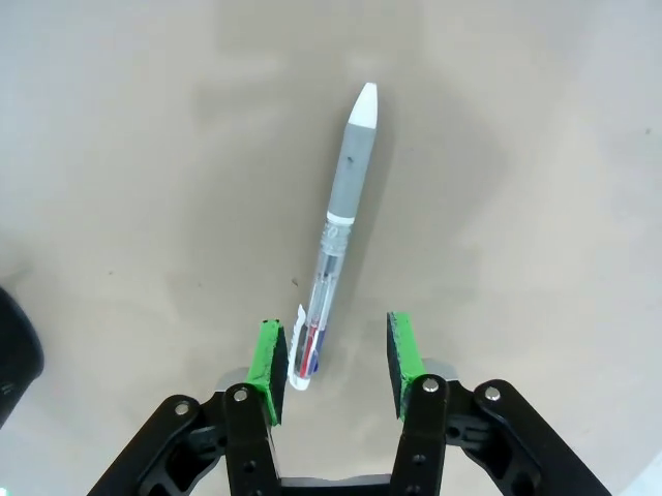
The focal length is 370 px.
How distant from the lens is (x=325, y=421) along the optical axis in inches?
7.89

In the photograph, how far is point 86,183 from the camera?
0.138 m

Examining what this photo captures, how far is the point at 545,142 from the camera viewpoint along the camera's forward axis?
0.140m

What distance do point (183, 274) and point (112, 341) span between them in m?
0.064

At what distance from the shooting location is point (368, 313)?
0.560 feet

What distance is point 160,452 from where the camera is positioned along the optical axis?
0.078 m

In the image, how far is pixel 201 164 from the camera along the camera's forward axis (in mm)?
139

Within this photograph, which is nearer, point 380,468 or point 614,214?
point 614,214

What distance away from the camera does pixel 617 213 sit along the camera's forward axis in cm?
15.5

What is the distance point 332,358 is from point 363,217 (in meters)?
0.073

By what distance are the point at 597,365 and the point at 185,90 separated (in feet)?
0.917

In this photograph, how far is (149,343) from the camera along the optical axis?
0.174m

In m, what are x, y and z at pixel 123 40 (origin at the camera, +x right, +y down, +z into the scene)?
(-0.082, -0.086, 0.115)

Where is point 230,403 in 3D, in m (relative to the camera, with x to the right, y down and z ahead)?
(-0.028, 0.040, 0.096)

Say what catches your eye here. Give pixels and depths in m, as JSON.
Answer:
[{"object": "white-grey pen", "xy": [339, 233], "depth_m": 0.145}]

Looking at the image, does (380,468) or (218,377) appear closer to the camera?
(218,377)

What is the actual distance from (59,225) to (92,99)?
62 mm

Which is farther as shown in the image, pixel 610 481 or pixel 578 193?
pixel 610 481
